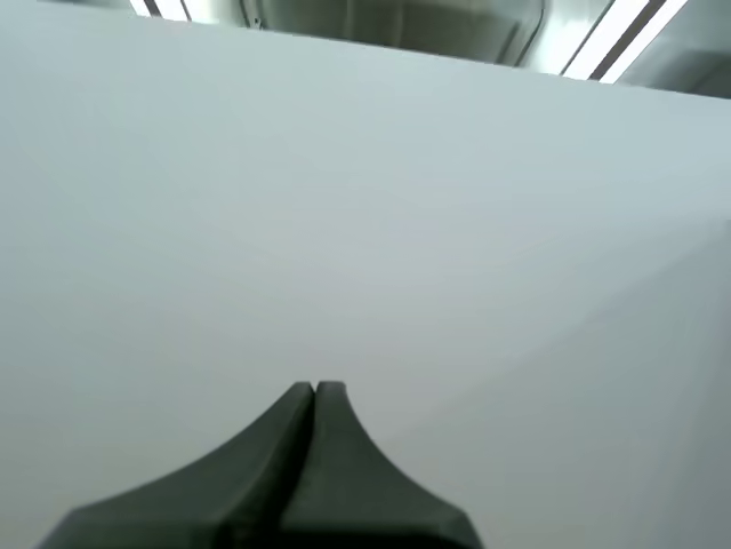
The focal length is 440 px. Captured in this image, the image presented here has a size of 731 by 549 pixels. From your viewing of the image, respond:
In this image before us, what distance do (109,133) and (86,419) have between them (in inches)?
11.94

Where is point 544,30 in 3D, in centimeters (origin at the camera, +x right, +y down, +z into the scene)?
(77.9, -110.2, 194.2)

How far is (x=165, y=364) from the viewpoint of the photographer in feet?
1.40

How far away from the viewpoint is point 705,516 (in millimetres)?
427

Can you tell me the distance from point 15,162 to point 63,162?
48mm

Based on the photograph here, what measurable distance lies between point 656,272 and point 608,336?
0.316ft

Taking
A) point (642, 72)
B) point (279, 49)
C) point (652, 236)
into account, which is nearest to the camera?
point (652, 236)

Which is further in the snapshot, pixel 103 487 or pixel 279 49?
pixel 279 49

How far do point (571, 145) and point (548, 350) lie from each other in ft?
0.80

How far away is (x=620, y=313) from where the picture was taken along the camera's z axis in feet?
1.54

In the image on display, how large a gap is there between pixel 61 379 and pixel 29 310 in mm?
76

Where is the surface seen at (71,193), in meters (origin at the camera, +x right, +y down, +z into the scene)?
(-0.313, -0.090, 0.463)

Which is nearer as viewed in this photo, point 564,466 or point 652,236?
point 564,466

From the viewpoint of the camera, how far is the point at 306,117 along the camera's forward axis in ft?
1.66

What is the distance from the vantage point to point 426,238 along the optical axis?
0.47 metres

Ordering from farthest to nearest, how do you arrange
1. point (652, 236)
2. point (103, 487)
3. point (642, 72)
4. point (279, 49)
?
point (642, 72), point (279, 49), point (652, 236), point (103, 487)

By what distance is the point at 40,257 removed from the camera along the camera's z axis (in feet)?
1.45

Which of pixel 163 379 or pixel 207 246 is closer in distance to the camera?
pixel 163 379

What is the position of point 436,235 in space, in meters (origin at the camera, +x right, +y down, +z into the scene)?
(0.073, -0.047, 0.472)

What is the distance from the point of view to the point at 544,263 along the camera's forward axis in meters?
0.47

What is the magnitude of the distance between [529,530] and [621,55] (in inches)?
77.68

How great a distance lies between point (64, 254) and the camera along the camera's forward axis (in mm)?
444

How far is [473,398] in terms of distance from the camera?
17.26 inches
